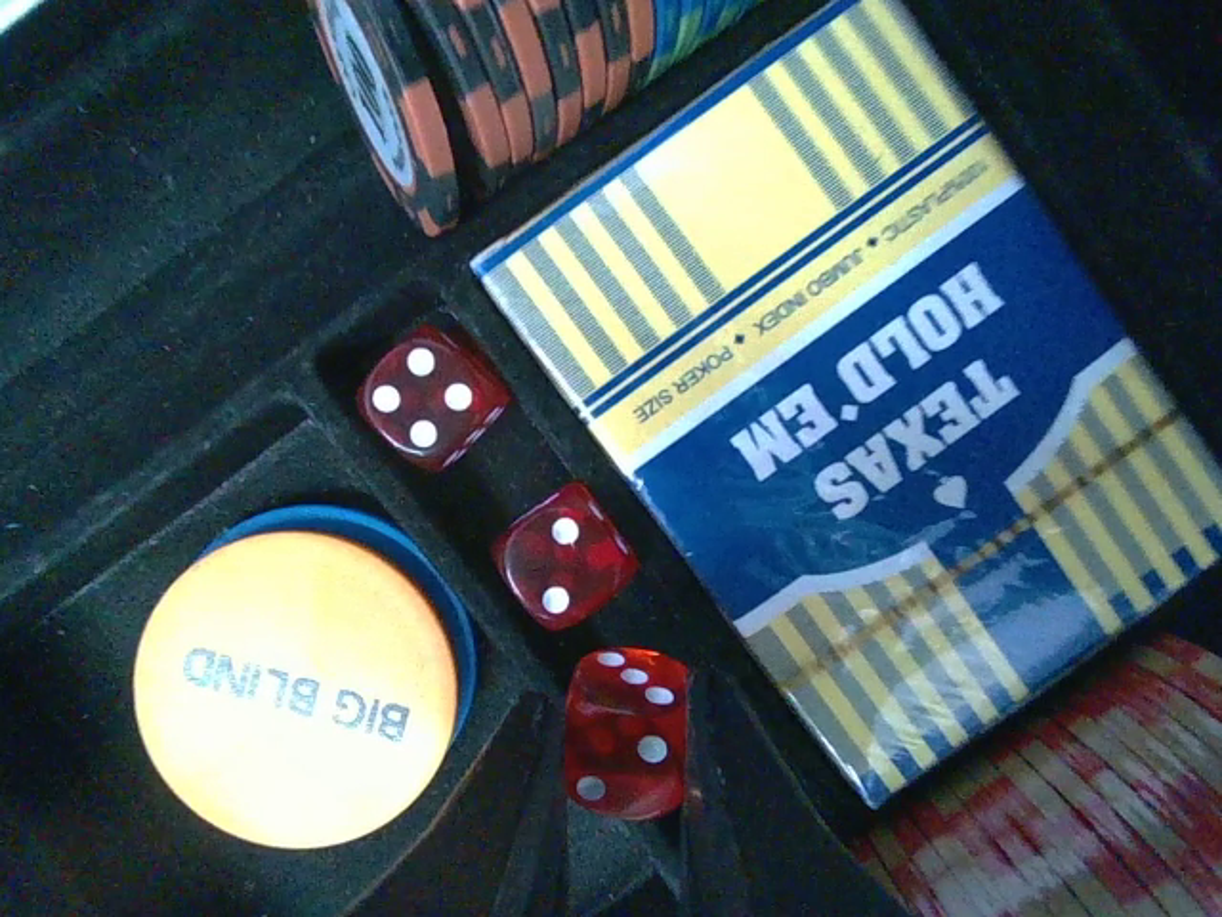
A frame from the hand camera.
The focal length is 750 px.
How wide do my fingers need to spread to hold the red die at <430, 396>? (in inches)

I'd put it at 0.6 in.

Can you tell how far the blue-yellow card deck is from the camera? (in inches)

Roughly 3.8 in.

